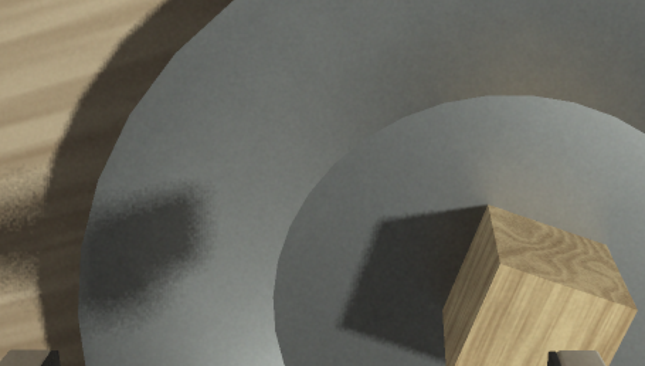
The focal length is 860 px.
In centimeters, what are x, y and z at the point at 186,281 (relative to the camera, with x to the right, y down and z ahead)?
(-3.1, 2.3, 20.3)

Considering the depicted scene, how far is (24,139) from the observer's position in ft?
0.68

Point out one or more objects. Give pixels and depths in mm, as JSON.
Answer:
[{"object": "cube", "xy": [529, 307], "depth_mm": 172}, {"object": "plate", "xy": [560, 114], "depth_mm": 187}]

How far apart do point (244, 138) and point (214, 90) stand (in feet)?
0.04

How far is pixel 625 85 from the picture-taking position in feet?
0.59

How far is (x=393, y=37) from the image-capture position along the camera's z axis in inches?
6.96

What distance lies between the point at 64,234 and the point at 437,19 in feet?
0.35

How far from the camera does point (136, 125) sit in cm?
18.2

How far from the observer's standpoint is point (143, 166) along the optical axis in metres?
0.19

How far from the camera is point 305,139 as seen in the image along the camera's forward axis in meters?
0.19

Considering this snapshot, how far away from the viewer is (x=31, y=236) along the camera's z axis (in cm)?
21.6

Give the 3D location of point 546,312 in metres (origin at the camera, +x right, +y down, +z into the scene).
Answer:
(0.046, 0.026, 0.172)

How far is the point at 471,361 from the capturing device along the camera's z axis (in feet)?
0.58
